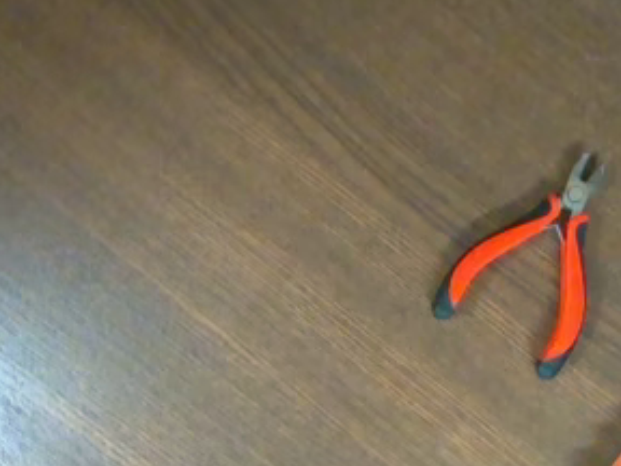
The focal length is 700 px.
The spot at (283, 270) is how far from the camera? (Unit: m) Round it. 0.35 metres.
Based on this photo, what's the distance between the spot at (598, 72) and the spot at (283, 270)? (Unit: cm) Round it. Best guess: 19 centimetres.
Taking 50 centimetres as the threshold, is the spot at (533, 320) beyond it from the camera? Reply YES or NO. NO
